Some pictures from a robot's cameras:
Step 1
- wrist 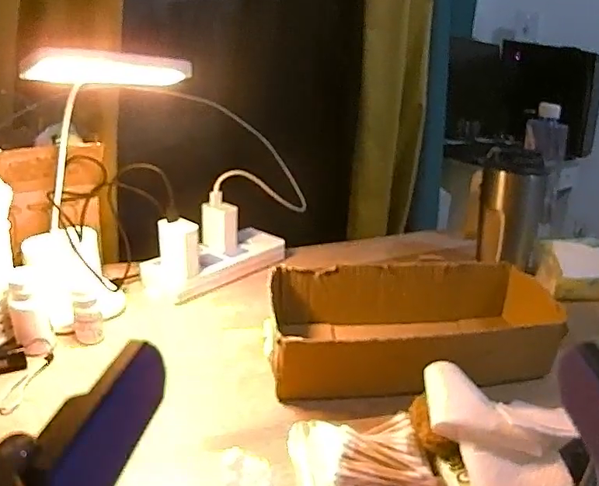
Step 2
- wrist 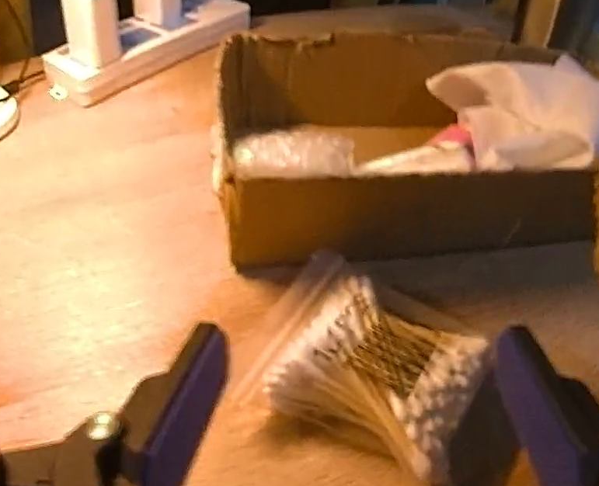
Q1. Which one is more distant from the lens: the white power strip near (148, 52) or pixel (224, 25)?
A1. pixel (224, 25)

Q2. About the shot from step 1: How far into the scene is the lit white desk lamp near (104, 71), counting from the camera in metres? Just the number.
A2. 0.34

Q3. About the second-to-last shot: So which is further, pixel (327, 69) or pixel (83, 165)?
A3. pixel (327, 69)

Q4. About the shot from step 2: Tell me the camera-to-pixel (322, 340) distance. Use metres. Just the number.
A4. 0.17

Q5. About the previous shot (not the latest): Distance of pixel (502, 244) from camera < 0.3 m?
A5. no

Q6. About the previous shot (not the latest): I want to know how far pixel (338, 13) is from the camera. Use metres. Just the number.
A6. 1.13

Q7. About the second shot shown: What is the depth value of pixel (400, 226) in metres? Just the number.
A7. 0.22

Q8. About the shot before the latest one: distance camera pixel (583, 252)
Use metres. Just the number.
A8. 0.53

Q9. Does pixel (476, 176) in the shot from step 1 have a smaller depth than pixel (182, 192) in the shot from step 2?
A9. no

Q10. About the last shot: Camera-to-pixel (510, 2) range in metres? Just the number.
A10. 0.39

